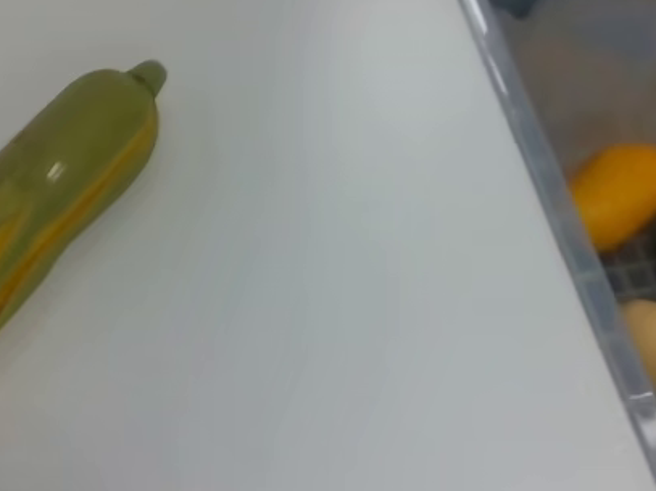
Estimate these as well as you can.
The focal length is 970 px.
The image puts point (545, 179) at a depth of 487 millimetres.
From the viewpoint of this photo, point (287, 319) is 432 millimetres away.
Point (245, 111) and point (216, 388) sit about 147 millimetres from each other.
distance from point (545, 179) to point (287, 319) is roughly 154 millimetres
